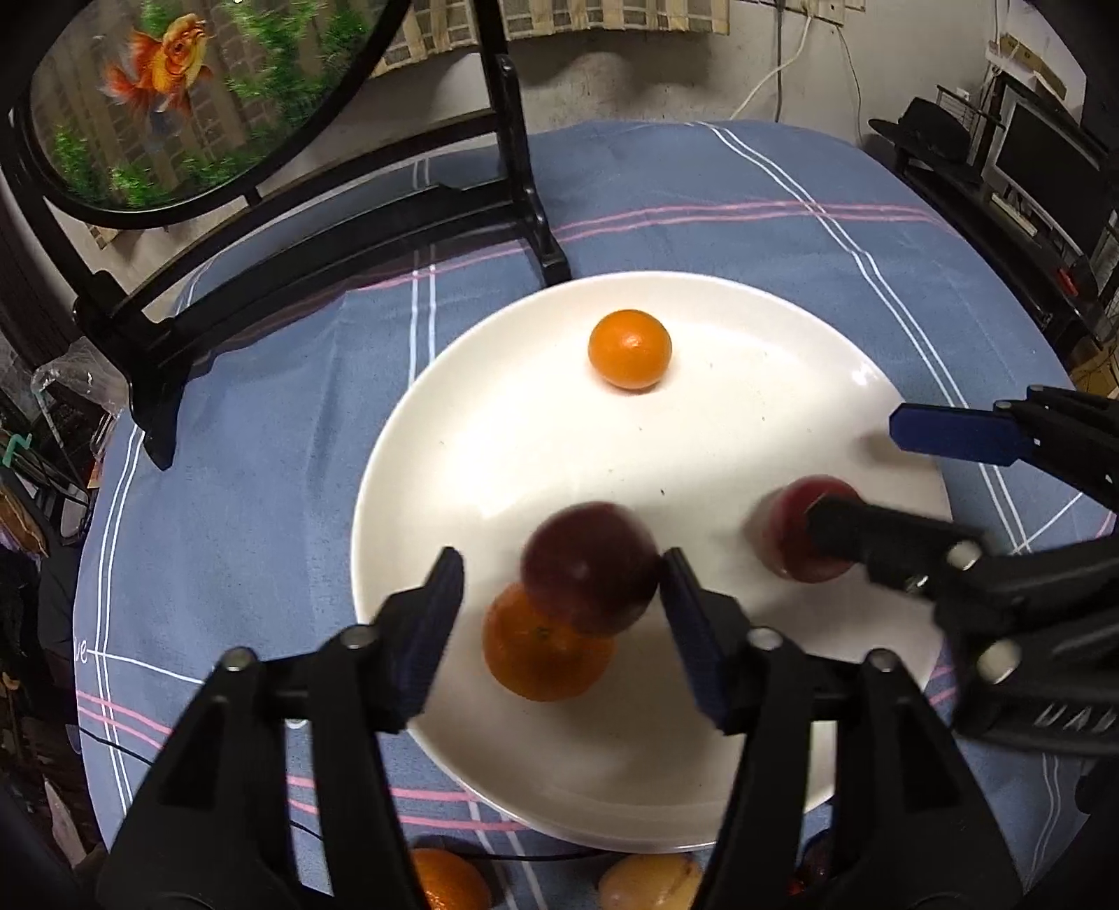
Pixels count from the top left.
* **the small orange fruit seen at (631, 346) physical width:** 3.8 centimetres
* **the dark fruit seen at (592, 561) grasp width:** 3.6 centimetres
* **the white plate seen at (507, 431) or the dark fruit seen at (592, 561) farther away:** The white plate
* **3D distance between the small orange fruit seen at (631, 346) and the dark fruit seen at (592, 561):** 11.2 centimetres
